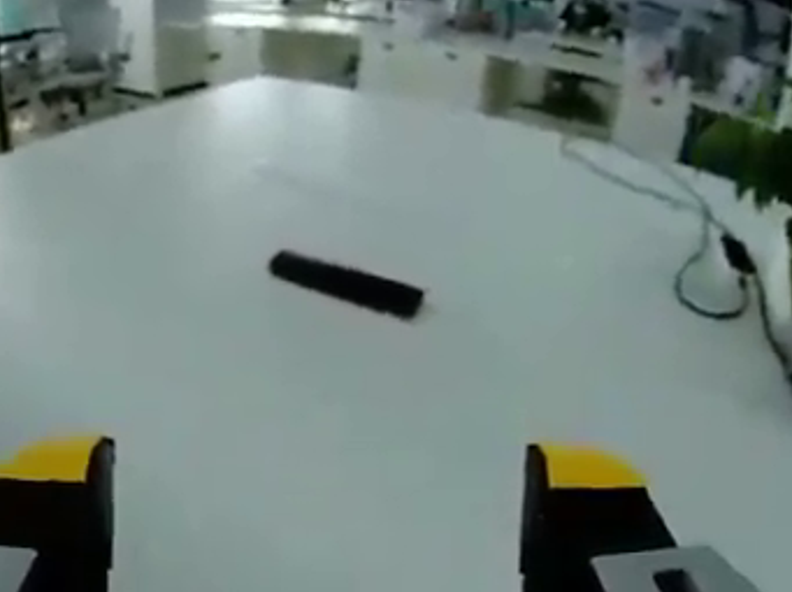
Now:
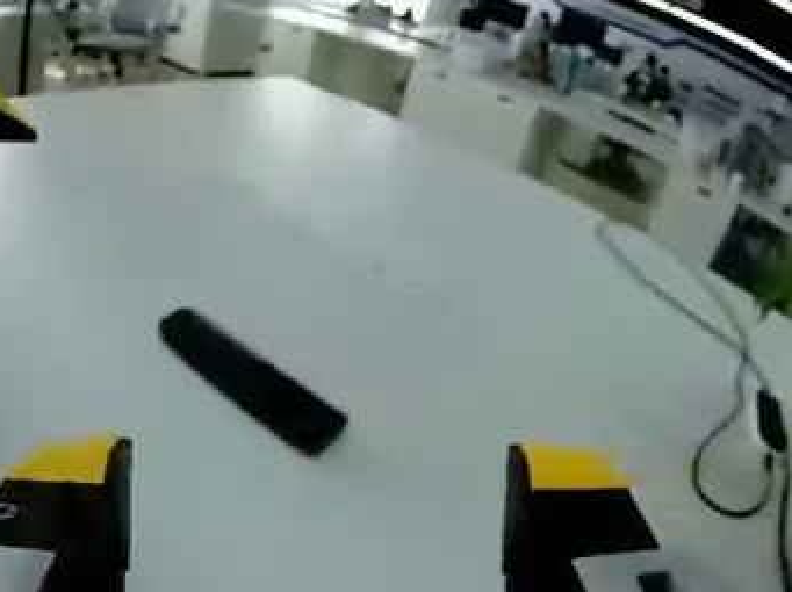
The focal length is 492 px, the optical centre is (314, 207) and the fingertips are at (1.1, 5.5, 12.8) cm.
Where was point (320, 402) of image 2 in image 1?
[402, 285]
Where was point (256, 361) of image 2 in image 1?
[345, 270]
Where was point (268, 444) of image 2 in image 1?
[371, 318]
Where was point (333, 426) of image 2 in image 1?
[416, 298]
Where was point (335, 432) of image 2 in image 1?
[419, 302]
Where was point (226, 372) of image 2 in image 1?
[328, 279]
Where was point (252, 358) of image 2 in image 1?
[341, 269]
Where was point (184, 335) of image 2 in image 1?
[289, 266]
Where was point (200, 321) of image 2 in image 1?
[297, 256]
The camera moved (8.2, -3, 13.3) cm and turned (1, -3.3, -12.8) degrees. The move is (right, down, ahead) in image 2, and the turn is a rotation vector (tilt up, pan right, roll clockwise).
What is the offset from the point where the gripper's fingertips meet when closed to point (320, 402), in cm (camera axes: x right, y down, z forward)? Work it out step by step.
Match in image 1: (402, 285)
Lens distortion: small
With the camera's turn undone = (402, 285) rotated by (-1, 3.3, 12.8) degrees = (411, 316)
Disparity in x = 411 - 320 = 91 px
Pixels from centre = 411 - 314 = 97 px
Depth = (focal length * move right - pixels from centre * move ahead) / disparity = (492 * 8.2 - 97 * 13.3) / 91 = (4034.4 - 1290.1) / 91 = 2744.3 / 91 = 30.2 cm
Right of the camera: about 0.4 cm
Down from the camera: about 12.6 cm
Offset = (right, down, depth) - fingertips = (0.4, 12.6, 30.2) - (1.1, 5.5, 12.8) = (-0.7, 7.1, 17.4) cm
If I closed now, would that point be between the fingertips? no
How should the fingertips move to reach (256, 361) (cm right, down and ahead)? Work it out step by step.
Match in image 1: (345, 270)
Lens distortion: small
With the camera's turn undone = (345, 270) rotated by (-1, 3.3, 12.8) degrees = (358, 287)
Disparity in x = 358 - 256 = 102 px
Pixels from centre = 358 - 314 = 44 px
Depth = (focal length * move right - pixels from centre * move ahead) / disparity = (492 * 8.2 - 44 * 13.3) / 102 = (4034.4 - 585.2) / 102 = 3449.2 / 102 = 33.8 cm
Right of the camera: about -4.1 cm
Down from the camera: about 10.9 cm
Offset = (right, down, depth) - fingertips = (-4.1, 10.9, 33.8) - (1.1, 5.5, 12.8) = (-5.2, 5.4, 21.0) cm
If I closed now, would that point be between the fingertips? no
